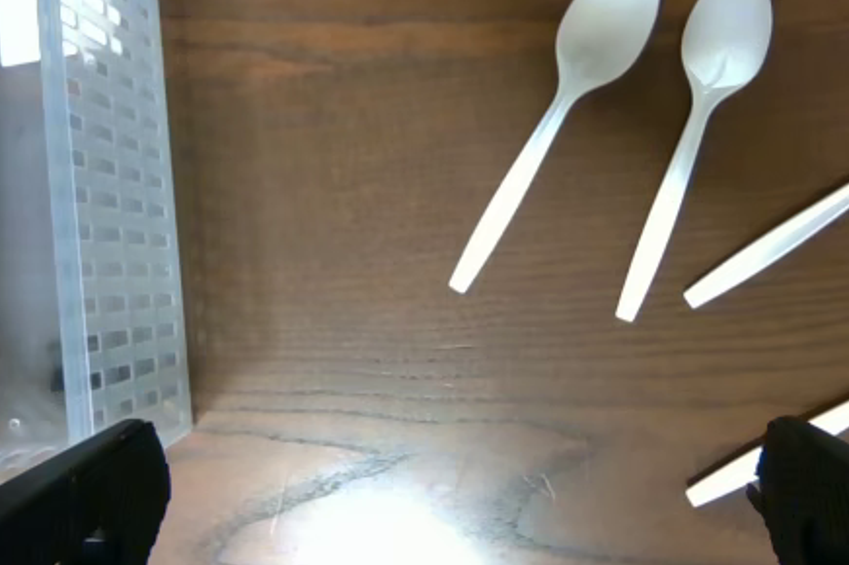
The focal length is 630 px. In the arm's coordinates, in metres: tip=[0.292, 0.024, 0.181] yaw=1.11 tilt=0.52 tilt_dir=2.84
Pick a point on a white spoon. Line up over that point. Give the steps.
White spoon: at (608, 18)
Spot straight below the gripper: (488, 353)
Error right in the picture ≈ 0.052 m
Error up in the picture ≈ 0.147 m
Picture right, in the arm's axes = (cos(yaw), sin(yaw)) = (cos(1.11), sin(1.11)) = (0.445, 0.896)
Picture up, in the arm's axes = (-sin(yaw), cos(yaw)) = (-0.896, 0.445)
Move = error right * picture right + error up * picture up = 0.052 * (0.445, 0.896) + 0.147 * (-0.896, 0.445) = (-0.109, 0.112) m
New position = tip + move = (0.292, 0.024) + (-0.109, 0.112) = (0.183, 0.136) m
Distance to move = sqrt((-0.109)^2 + 0.112^2) = 0.156 m
Lined up already (within 0.02 m)? 0.156 >= 0.02, so no
